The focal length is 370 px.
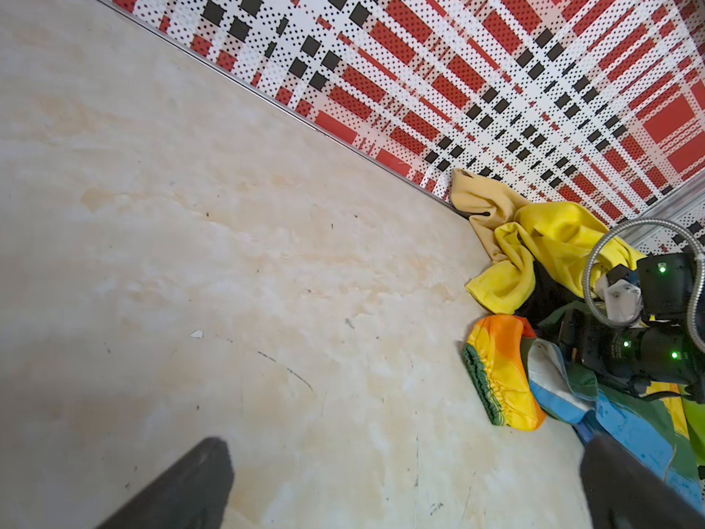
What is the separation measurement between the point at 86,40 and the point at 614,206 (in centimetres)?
88.7

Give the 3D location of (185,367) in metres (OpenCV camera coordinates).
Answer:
(-0.099, 0.058, 0.245)

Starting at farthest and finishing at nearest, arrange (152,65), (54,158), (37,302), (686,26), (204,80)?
(686,26) > (204,80) > (152,65) > (54,158) > (37,302)

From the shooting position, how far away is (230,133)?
39.9cm

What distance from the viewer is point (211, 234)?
0.31 meters

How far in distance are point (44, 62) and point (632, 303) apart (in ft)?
1.99

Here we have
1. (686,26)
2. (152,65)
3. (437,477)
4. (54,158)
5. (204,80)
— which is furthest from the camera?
(686,26)

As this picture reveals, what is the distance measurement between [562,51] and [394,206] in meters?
0.33

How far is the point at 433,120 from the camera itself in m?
0.58

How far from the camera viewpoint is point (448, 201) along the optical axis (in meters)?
0.69

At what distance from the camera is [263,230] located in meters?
0.35

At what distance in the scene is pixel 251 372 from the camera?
0.27 m

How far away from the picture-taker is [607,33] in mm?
478

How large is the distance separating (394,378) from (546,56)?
1.599 ft

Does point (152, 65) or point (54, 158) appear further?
point (152, 65)

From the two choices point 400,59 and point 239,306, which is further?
point 400,59

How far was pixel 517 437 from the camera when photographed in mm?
385

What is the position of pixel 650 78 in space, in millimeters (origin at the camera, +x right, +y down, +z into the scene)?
(483, -282, 525)

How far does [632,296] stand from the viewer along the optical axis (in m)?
0.41

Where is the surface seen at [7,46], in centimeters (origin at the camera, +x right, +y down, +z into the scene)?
(-25.1, -15.1, 30.6)

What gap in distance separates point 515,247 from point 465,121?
21.6 centimetres

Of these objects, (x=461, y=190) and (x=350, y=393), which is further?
(x=461, y=190)

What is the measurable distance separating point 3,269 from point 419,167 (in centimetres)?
54.5
